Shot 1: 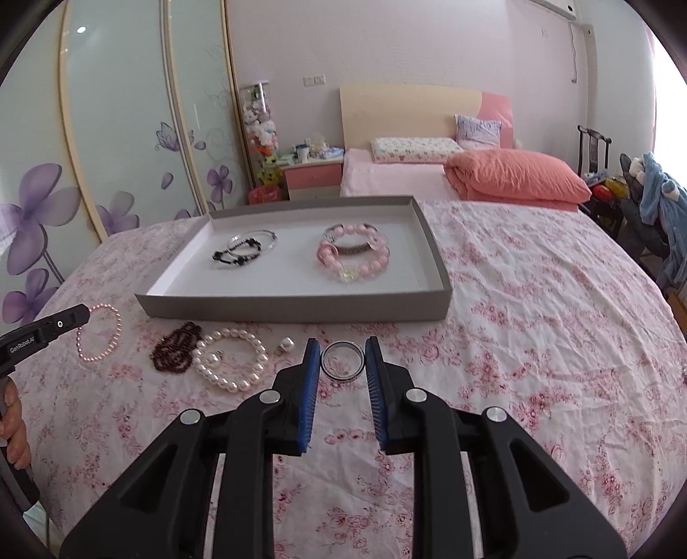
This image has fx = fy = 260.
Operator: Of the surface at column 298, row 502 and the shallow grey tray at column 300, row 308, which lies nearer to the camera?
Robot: The surface at column 298, row 502 is nearer.
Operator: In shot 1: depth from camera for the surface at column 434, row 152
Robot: I'd say 5.1 ft.
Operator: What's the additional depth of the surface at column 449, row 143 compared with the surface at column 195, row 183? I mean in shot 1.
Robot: Something like 0.9 ft.
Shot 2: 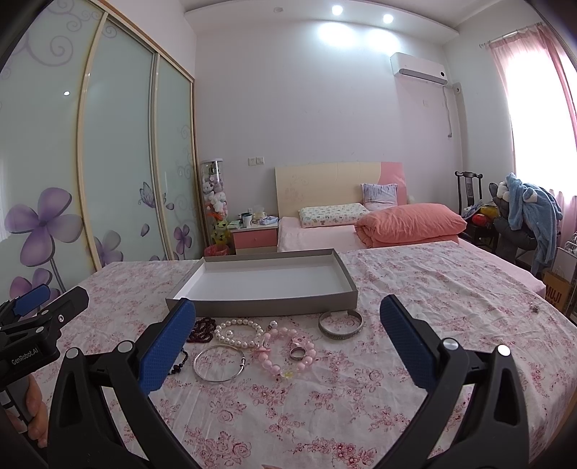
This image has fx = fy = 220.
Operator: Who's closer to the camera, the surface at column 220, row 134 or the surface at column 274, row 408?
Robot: The surface at column 274, row 408.
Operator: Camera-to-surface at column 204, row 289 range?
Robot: Its depth is about 1.4 ft.
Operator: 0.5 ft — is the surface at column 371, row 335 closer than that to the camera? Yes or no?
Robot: no
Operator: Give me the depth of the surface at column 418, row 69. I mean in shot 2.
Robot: About 6.0 ft from the camera.
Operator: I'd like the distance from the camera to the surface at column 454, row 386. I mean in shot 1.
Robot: Close to 0.6 ft.
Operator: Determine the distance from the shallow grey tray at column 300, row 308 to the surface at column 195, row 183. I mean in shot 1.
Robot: Just about 5.3 ft.
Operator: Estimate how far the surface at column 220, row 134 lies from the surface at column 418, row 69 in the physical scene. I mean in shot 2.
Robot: Approximately 8.5 ft.
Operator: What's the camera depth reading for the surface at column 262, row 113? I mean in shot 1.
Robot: It's about 5.6 ft away.
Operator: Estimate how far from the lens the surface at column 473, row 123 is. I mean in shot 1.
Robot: It's about 5.4 ft away.
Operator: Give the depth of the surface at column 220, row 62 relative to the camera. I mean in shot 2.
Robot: Roughly 6.5 ft.
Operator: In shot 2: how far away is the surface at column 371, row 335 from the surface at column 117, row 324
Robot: That's roughly 1.4 ft.
